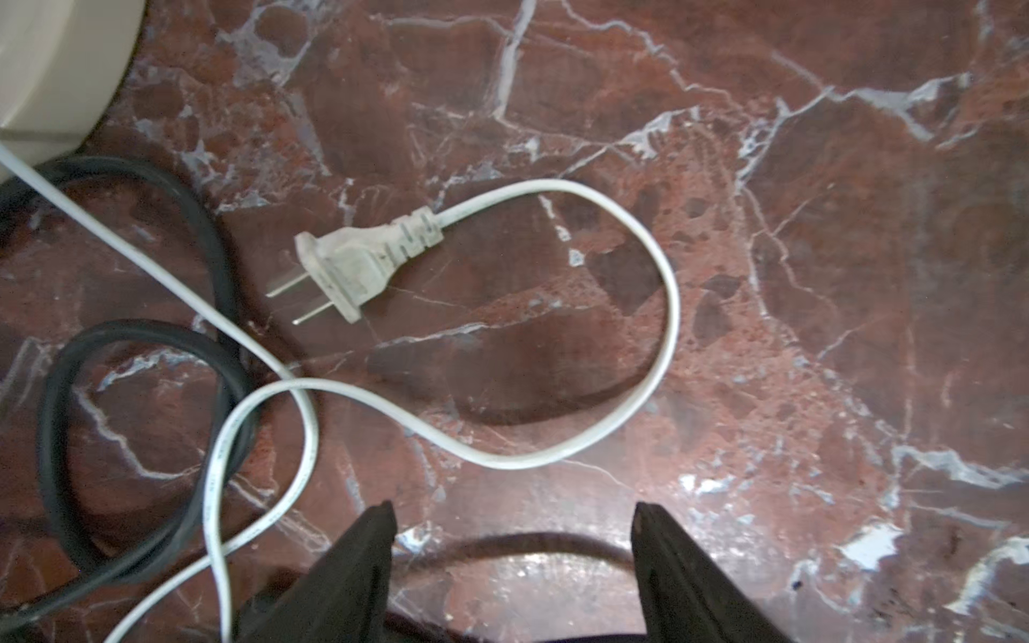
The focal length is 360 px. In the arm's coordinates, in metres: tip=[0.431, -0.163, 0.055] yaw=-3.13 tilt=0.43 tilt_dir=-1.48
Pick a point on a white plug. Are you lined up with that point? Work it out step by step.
White plug: pixel (351, 260)
Spot straight below the gripper: (516, 462)
Gap right in the image ≈ -0.052 m
Gap up in the image ≈ 0.068 m
Image right, in the arm's axes = (cos(yaw), sin(yaw)) = (cos(-3.13), sin(-3.13)) = (-1.000, -0.012)
Image up, in the arm's axes = (-sin(yaw), cos(yaw)) = (0.012, -1.000)
Move = gap right · image right + gap up · image up = -0.052 · (-1.000, -0.012) + 0.068 · (0.012, -1.000) = (0.053, -0.067) m
Target = tip + move = (0.431, -0.163) + (0.053, -0.067) = (0.484, -0.230) m
Distance to move = √(0.053² + (-0.067)²) = 0.085 m
Lined up (within 0.02 m)? 0.085 ≥ 0.02, so no
